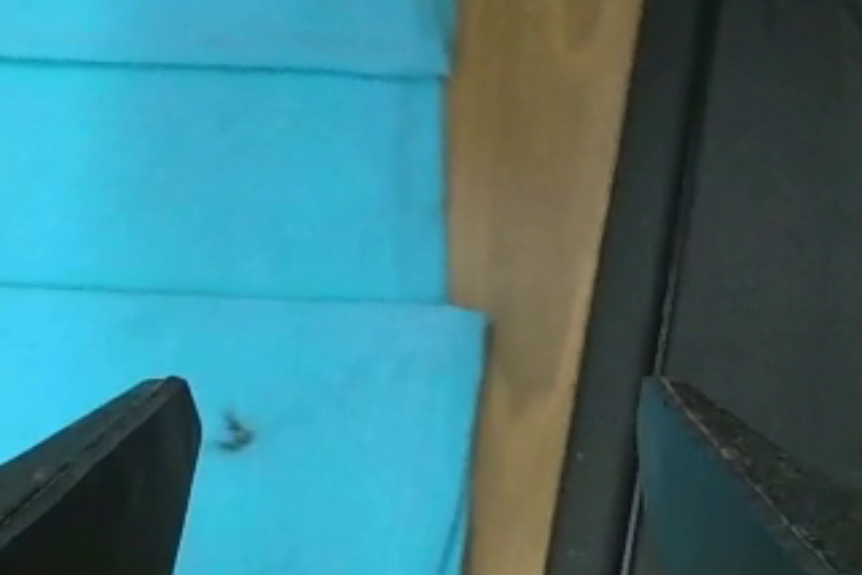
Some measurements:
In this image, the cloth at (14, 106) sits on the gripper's left.
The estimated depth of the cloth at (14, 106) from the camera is 32.3 cm.
